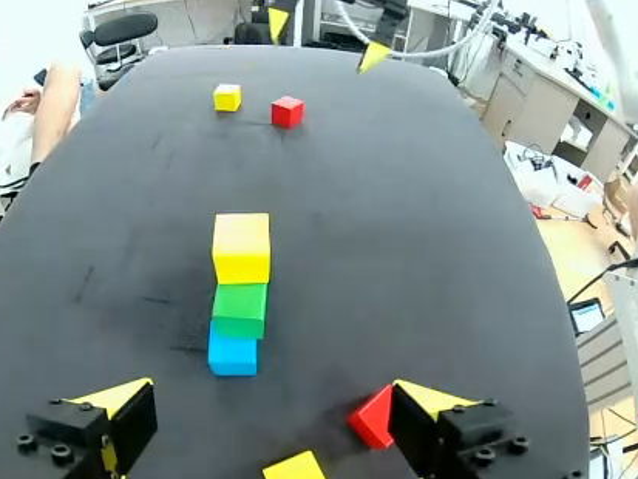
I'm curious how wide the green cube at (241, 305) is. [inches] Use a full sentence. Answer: The estimated width of the green cube at (241, 305) is 1.2in.
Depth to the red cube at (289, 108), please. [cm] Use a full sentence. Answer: The estimated depth of the red cube at (289, 108) from the camera is 37.4cm.
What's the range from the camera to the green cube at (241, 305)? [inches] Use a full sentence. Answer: Along the camera's viewing axis, the green cube at (241, 305) is 7.4in out.
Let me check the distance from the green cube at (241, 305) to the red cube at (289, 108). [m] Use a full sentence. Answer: A straight line from the green cube at (241, 305) to the red cube at (289, 108) would be 0.291m long.
